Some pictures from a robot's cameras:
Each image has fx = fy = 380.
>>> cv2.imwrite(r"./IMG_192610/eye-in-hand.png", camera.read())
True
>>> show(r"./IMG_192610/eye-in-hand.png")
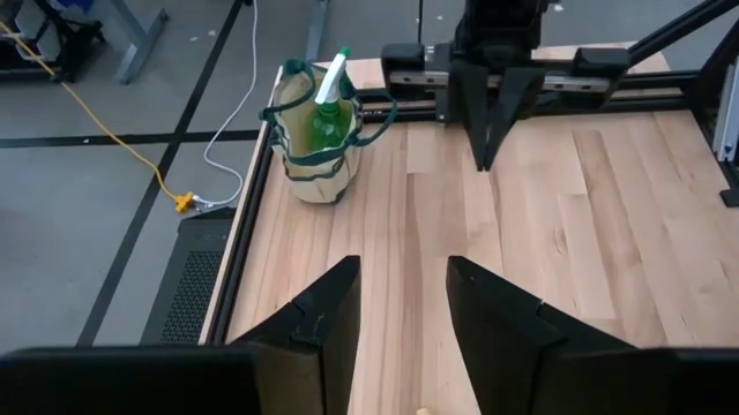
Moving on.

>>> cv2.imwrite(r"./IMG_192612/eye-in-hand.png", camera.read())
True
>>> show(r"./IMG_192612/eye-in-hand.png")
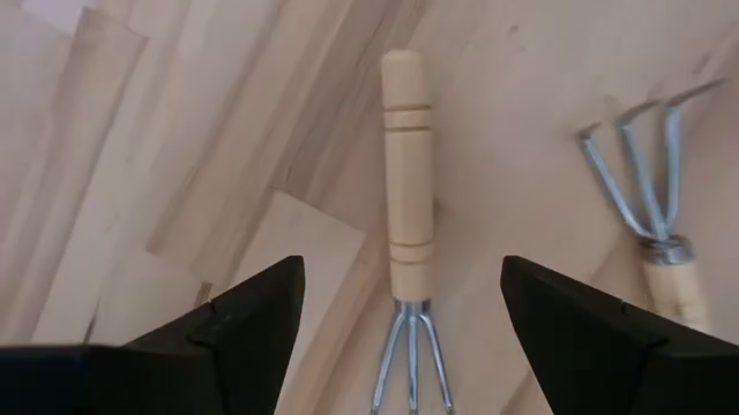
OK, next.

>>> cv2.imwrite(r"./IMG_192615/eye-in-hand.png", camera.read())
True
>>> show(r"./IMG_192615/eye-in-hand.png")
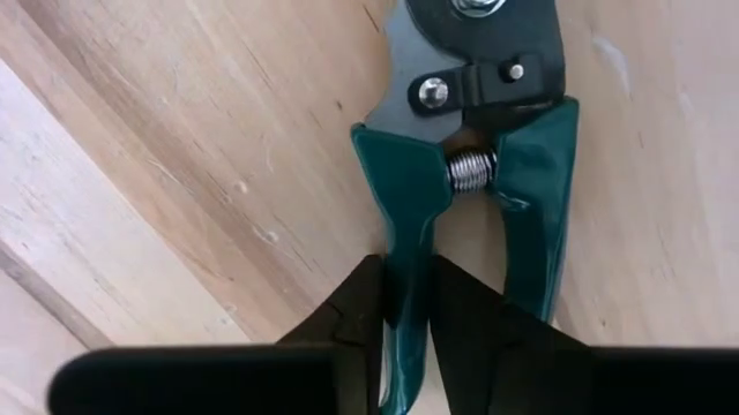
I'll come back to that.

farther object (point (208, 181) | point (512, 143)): point (208, 181)
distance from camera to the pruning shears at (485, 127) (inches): 3.3
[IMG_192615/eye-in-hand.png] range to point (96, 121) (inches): 3.8
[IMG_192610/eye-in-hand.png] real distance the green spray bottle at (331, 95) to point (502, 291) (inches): 20.2
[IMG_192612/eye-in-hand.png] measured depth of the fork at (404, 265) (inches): 5.7
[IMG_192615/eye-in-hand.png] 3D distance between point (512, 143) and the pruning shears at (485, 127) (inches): 0.3
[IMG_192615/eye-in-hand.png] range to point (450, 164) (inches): 3.4
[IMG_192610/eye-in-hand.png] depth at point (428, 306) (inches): 20.1
